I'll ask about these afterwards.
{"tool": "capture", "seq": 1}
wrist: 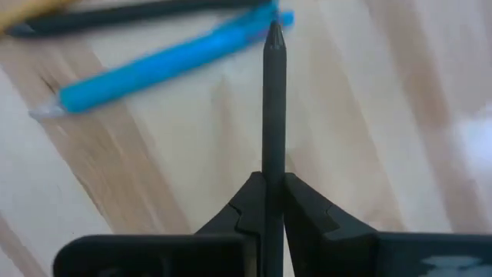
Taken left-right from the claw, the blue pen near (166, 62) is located 2.1 inches to the left.
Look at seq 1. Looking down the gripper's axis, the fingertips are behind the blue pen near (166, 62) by 1.6 inches.
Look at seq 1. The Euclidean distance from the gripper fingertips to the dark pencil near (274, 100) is 1.4 inches.
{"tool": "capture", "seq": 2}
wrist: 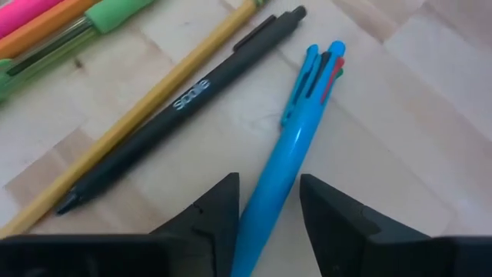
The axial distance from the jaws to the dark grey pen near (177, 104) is 0.4 inches.
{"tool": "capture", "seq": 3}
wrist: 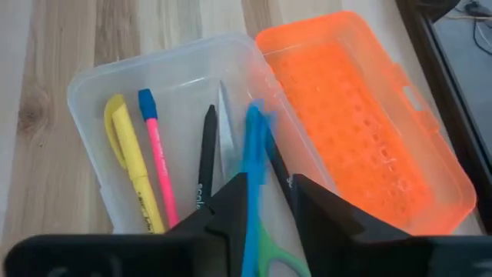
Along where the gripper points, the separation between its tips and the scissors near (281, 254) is 1.5 inches.
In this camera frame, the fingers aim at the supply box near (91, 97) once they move up.
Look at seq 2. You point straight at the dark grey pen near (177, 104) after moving 1.6 inches to the left and 1.3 inches up.
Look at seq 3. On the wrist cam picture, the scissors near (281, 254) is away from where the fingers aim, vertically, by 3.1 inches down.
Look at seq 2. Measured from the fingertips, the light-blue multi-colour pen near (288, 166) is 0.5 inches away.
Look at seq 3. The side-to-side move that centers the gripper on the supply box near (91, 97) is 4.3 inches to the left.
